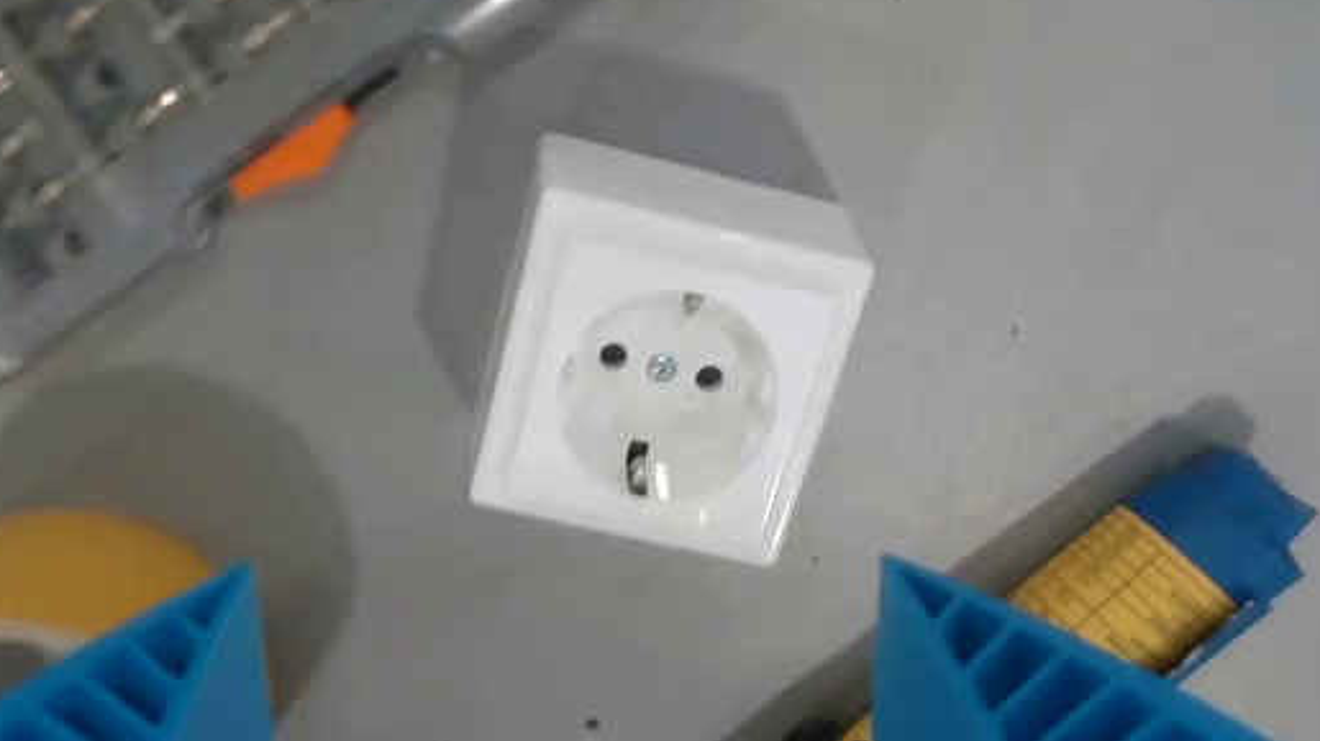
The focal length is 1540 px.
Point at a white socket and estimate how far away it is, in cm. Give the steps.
Location: (677, 314)
Opposite edges: (629, 534), (714, 175)
Apparent span = sqrt((714 - 629)**2 + (534 - 175)**2) = 369 px
True span ~ 7.3 cm
Distance = focal length * true span / apparent span = 1540 * 7.3 / 369 = 30.5 cm
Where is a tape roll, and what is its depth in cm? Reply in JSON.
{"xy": [47, 578], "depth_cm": 31.4}
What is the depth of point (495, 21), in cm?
28.4
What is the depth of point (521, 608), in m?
0.356
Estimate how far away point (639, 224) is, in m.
0.270
